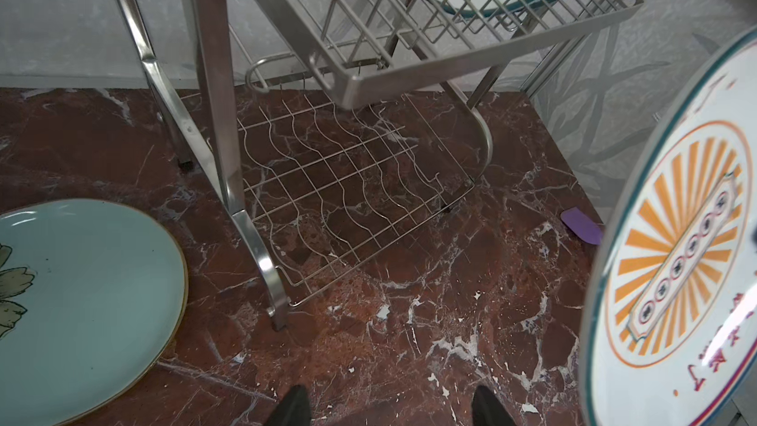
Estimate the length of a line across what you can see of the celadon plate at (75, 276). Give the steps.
Actual size ≈ 19.6 cm
Edges: (74, 199), (74, 418)
Size in the image = 418 − 199 = 219 px
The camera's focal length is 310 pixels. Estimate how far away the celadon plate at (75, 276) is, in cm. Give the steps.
Distance = focal length × actual size ÷ size in the image = 310 × 19.6 ÷ 219 = 27.7 cm
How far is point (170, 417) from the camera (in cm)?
29.1
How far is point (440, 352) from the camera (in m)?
0.416
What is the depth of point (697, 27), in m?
0.543
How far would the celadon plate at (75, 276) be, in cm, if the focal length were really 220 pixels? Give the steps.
Distance = focal length × actual size ÷ size in the image = 220 × 19.6 ÷ 219 = 19.7 cm
